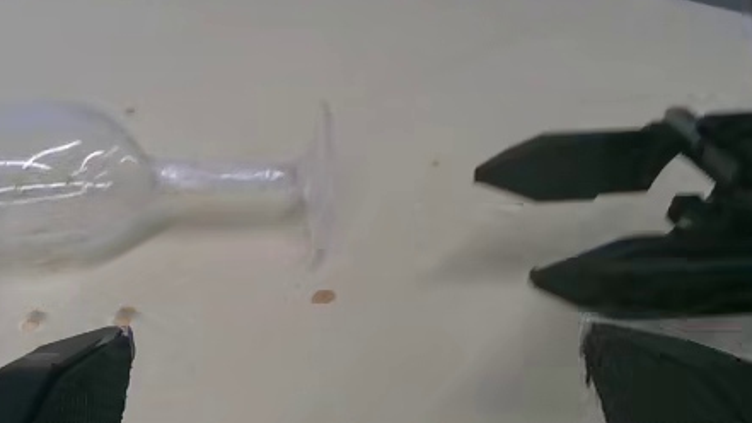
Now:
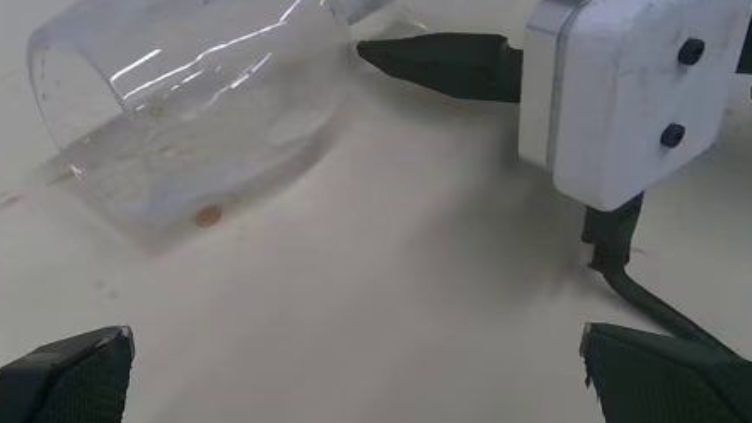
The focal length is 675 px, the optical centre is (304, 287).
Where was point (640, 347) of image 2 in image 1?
on the gripper
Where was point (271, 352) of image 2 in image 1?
[362, 394]
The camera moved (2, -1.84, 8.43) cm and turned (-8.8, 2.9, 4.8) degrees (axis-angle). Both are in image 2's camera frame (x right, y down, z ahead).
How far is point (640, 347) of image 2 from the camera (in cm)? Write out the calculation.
Match in image 1: it moves with the camera, so can't triangulate
Estimated depth: about 8.9 cm
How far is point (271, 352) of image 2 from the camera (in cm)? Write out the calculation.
Match in image 1: (362, 394)
Lens distortion: small
With the camera's turn undone = (362, 394) rotated by (8.8, -2.9, -4.8) degrees = (331, 286)
Parallax in y = 286 - 352 = -66 px
Pixels from centre = 286 - 287 = -1 px
Depth = (focal length * move down - pixels from centre * move ahead) / parallax = (675 * (-1.84) - (-1) * 8.43) / (-66) = (-1242 - (-8.43)) / (-66) = -1233.57 / (-66) = 18.7 cm
